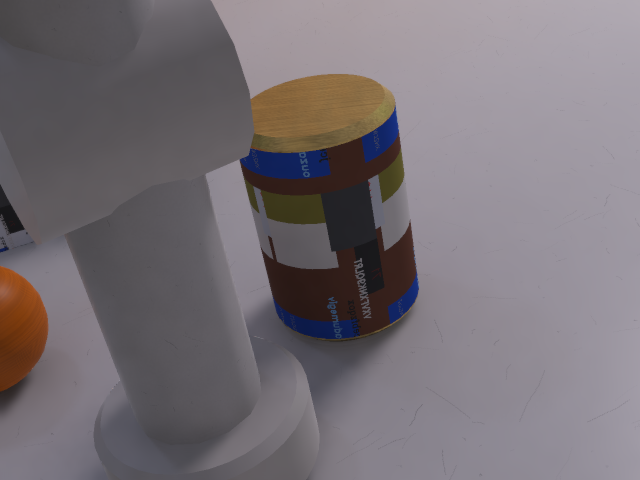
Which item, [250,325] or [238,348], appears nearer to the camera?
[238,348]

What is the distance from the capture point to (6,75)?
23.3 centimetres

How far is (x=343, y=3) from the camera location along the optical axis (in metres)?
0.857

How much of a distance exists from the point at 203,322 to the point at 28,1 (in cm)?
12.1

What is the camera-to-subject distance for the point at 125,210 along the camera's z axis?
0.265 m

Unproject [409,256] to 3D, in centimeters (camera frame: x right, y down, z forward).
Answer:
(4.3, 0.8, 40.6)

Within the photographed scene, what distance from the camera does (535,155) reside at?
53.2 centimetres

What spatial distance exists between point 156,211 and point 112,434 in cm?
10.9

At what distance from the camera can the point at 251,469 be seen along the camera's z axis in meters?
0.310

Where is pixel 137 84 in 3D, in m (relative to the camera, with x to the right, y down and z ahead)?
(-0.052, -0.045, 0.244)

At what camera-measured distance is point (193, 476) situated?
12.07 inches

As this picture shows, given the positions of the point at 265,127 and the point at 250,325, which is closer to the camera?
the point at 265,127

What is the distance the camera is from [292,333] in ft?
1.384

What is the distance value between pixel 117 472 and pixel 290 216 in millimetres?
128

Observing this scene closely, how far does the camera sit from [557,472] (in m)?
0.324

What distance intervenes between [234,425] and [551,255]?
202 millimetres

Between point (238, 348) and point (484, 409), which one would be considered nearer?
point (238, 348)
